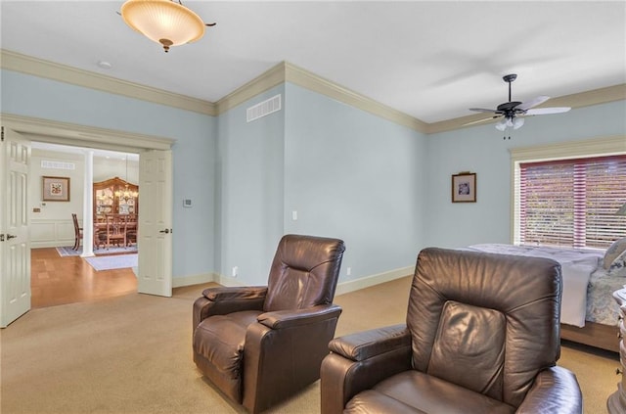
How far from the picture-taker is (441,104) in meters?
5.09

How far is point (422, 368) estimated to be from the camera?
159 cm

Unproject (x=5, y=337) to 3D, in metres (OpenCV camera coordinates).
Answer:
(-2.91, 1.23, 2.94)

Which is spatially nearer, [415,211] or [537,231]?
[537,231]

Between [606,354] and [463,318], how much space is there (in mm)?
2263

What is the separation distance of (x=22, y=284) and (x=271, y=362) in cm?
352

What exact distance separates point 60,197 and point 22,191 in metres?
6.73

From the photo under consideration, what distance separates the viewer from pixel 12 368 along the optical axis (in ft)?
7.85

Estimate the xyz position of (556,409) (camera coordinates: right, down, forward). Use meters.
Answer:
(0.81, 0.67, 1.03)

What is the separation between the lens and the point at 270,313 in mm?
1878

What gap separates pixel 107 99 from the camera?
4078 mm

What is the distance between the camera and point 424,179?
625 centimetres

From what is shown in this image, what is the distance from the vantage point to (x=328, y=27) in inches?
117

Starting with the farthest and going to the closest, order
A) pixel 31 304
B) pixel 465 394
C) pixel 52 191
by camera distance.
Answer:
pixel 52 191, pixel 31 304, pixel 465 394

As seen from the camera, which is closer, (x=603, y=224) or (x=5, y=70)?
(x=5, y=70)

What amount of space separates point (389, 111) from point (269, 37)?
9.22 feet

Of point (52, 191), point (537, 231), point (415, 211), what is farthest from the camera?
point (52, 191)

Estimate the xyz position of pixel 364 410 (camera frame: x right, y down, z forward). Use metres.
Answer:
(0.21, 0.81, 1.24)

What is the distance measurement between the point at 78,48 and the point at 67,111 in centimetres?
86

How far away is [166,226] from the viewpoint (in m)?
4.36

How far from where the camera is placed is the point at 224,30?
3.01 meters

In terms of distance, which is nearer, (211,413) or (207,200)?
(211,413)

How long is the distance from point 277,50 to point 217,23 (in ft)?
2.35
